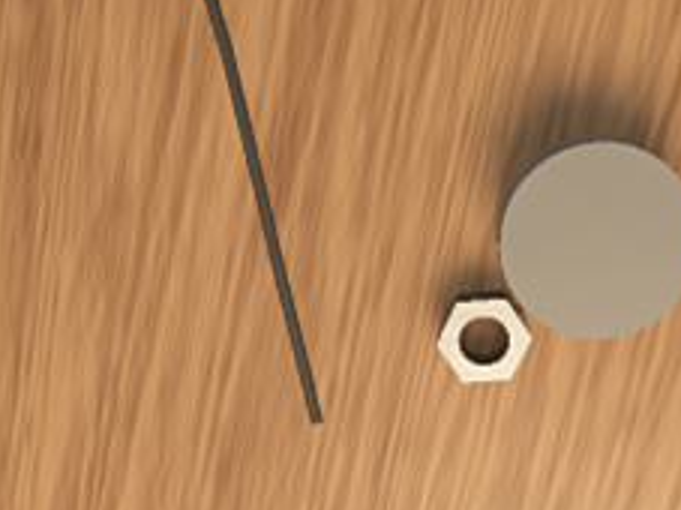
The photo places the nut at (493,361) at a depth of 37 cm.
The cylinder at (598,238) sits 35 cm from the camera.
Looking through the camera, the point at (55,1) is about 37 cm away.
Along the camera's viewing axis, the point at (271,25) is 37 cm out.
